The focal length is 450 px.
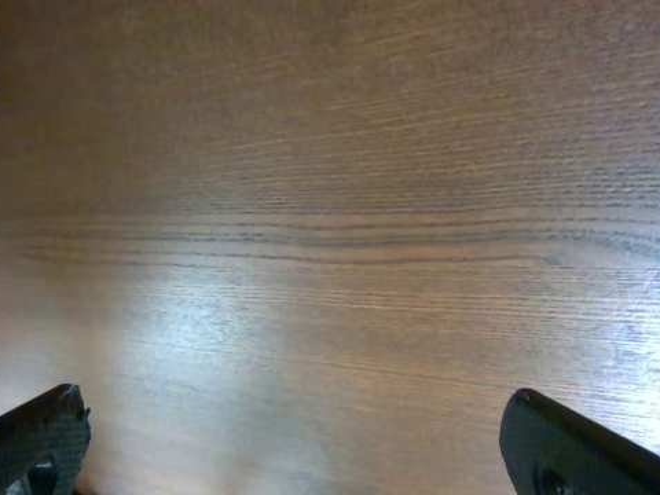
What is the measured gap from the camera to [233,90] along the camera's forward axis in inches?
8.91

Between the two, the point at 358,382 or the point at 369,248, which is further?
the point at 358,382

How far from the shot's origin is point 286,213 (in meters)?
0.246

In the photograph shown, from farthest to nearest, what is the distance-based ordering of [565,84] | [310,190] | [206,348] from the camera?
[206,348] > [310,190] > [565,84]

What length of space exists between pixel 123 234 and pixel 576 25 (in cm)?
27.8

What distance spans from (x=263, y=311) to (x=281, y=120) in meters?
0.122

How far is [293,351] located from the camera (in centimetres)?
28.8

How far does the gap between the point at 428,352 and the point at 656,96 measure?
15.3 centimetres

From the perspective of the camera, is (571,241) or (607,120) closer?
(607,120)

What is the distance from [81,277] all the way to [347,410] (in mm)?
228

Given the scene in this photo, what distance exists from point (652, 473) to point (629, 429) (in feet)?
0.668

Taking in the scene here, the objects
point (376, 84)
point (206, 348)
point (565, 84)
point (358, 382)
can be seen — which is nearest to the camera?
point (565, 84)

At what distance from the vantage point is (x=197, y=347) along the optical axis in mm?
321

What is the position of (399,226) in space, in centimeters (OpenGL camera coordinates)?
(3.4, 1.1, -22.6)

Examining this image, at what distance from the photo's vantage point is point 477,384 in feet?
0.817

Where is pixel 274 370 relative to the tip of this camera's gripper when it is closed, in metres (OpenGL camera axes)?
(-0.031, -0.049, -0.208)

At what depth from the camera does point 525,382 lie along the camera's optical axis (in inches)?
9.37

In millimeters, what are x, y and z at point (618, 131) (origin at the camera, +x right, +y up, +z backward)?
(110, 45, -179)

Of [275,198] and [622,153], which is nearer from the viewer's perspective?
[622,153]

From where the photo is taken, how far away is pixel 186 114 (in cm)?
24.2

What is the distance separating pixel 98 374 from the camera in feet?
1.276

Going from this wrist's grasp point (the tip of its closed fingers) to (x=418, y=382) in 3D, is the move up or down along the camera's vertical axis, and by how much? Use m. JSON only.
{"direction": "down", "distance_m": 0.044}

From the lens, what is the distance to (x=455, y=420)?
0.868ft

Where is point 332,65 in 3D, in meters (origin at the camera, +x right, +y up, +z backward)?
(0.001, 0.083, -0.204)

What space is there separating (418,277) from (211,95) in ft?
0.475

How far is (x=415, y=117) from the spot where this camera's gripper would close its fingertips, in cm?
14.8

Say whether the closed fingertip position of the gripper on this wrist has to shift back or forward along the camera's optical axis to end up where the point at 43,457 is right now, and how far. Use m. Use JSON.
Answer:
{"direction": "back", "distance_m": 0.019}
